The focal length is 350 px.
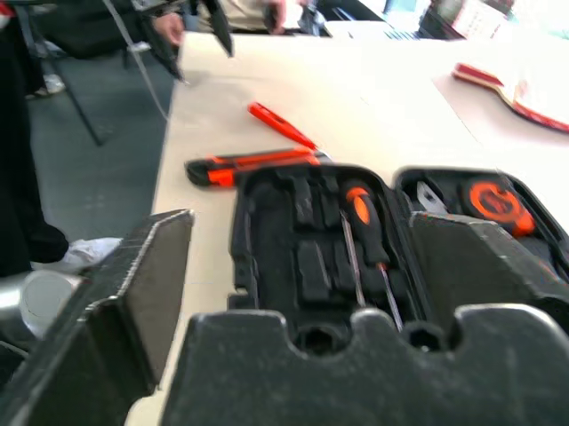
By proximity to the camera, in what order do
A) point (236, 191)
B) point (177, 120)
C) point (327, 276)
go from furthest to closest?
point (177, 120) → point (236, 191) → point (327, 276)

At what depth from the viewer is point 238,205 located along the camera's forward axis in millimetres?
309

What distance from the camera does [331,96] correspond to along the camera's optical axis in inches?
18.21

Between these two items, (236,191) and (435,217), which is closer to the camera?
(435,217)

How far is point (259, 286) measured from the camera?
26.2 centimetres

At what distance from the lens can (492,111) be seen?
18.36 inches

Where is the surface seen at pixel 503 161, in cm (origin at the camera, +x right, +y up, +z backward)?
(24.6, 5.3, -39.0)

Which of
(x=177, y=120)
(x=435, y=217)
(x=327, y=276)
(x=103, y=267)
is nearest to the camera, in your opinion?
(x=103, y=267)

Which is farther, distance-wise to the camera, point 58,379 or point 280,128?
point 280,128

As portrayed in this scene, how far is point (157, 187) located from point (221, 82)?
0.205 meters

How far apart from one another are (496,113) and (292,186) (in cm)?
32.1

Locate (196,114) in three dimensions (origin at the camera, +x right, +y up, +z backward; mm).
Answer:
(-103, 116, -430)

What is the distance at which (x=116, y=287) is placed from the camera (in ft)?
0.198

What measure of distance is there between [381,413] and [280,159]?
13.30 inches

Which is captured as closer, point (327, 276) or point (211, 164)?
point (327, 276)

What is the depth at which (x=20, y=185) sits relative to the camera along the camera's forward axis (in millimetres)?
810

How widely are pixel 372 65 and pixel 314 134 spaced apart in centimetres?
20.0

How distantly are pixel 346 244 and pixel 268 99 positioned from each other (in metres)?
0.245

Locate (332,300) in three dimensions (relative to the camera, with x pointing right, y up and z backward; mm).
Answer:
(38, -66, -259)

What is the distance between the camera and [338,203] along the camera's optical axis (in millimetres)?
321

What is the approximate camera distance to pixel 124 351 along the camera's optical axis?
0.064 metres

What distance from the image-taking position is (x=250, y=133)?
409mm
